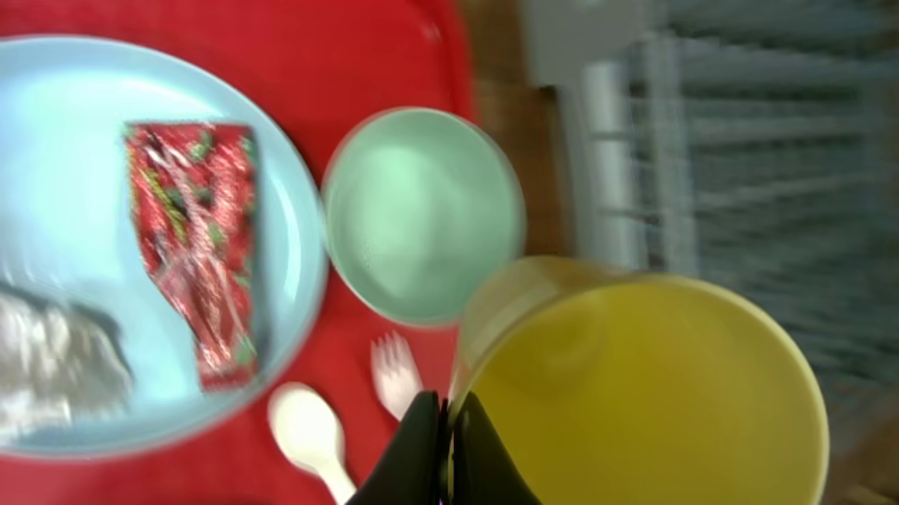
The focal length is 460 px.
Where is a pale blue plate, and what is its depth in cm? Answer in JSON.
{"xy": [56, 169], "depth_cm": 20.6}
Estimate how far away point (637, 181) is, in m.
0.299
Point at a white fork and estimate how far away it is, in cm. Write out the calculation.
Pixel: (396, 378)
Endpoints: (374, 383), (418, 369)
Size in pixels = √((418 - 374)² + (383 - 369)²) = 46 px
Real size ≈ 2.9 cm
Distance = focal length × real size / size in pixels = 460 × 2.9 / 46 = 29.0 cm
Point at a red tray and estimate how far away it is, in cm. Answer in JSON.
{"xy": [353, 58], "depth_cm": 27.6}
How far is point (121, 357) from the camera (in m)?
0.218
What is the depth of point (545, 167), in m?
0.354
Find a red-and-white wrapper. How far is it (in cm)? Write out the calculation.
Pixel: (198, 244)
Endpoints: (188, 124), (210, 391)
Size in pixels = √((210 - 188)² + (391 - 124)²) = 268 px
Real size ≈ 13.4 cm
Distance = focal length × real size / size in pixels = 460 × 13.4 / 268 = 23.0 cm
